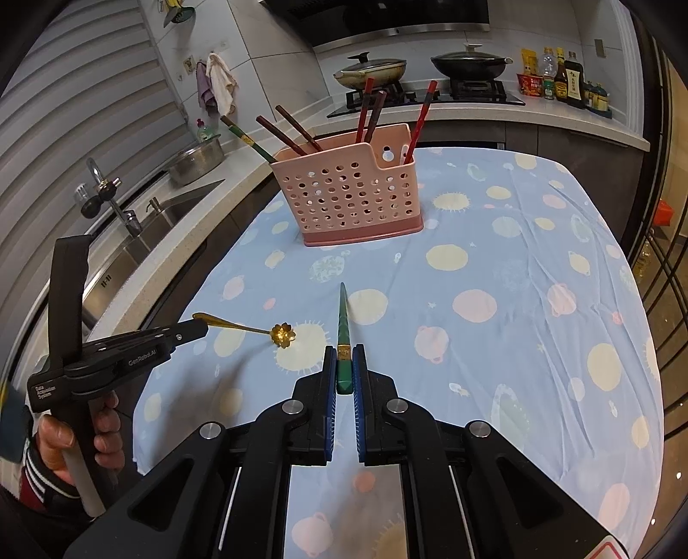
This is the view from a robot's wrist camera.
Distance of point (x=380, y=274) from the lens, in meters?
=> 0.328
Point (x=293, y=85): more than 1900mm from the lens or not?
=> no
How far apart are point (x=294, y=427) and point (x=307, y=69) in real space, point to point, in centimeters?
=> 145.7
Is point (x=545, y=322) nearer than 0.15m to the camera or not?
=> no
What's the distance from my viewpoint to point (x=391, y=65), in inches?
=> 29.9
